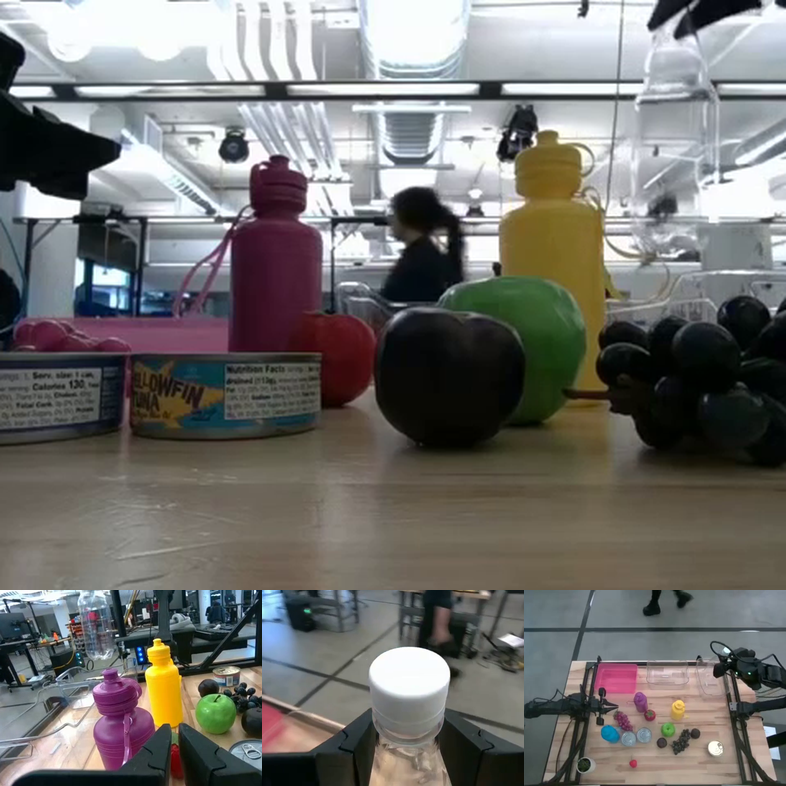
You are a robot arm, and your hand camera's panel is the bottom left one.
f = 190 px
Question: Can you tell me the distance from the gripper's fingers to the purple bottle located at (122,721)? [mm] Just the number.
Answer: 102

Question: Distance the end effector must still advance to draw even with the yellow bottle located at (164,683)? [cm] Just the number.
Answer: 27.9

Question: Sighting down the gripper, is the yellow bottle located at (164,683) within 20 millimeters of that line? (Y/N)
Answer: N

